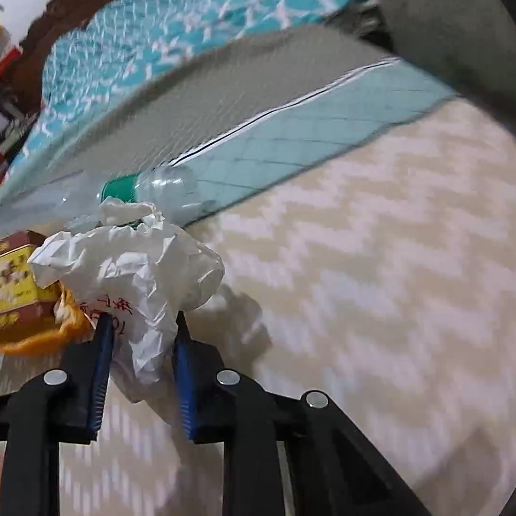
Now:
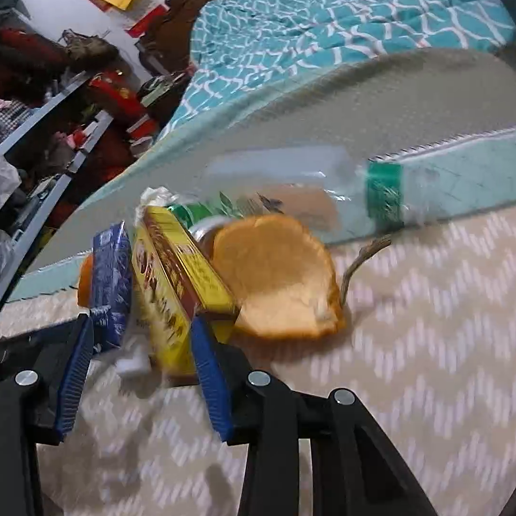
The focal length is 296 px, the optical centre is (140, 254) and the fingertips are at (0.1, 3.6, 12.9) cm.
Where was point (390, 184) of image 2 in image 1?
[126, 195]
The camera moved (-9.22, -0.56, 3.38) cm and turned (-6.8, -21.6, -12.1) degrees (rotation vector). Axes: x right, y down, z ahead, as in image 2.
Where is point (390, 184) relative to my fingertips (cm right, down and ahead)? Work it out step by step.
Match in image 1: (126, 195)
Lens distortion: too large to triangulate
Estimated depth ≈ 12.7 cm
Right of the camera ≈ 15.1 cm
Down from the camera ≈ -4.2 cm
Offset = (right, down, depth) - fingertips = (15.1, -4.2, 12.7) - (0.1, 3.6, 12.9) = (15.0, -7.8, -0.2) cm
Between the fingers? no
